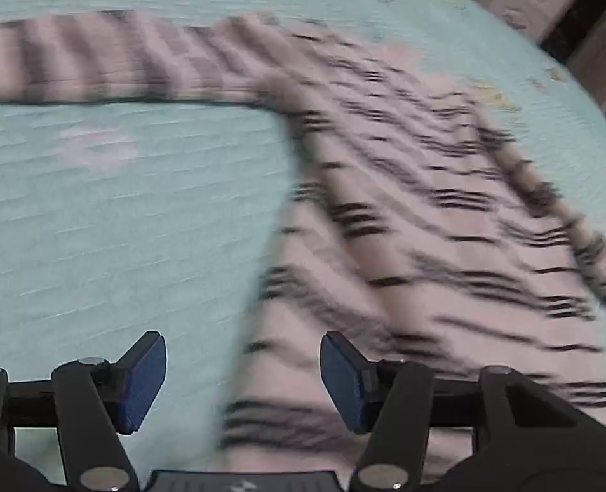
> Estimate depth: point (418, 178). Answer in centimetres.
About 39.9 cm
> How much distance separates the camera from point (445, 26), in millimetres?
About 906 mm
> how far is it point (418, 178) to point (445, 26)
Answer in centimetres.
About 68.6 cm
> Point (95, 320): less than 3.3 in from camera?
Nope
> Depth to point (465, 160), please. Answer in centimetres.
About 46.8 cm
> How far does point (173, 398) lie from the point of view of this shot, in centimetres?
About 19.8 cm
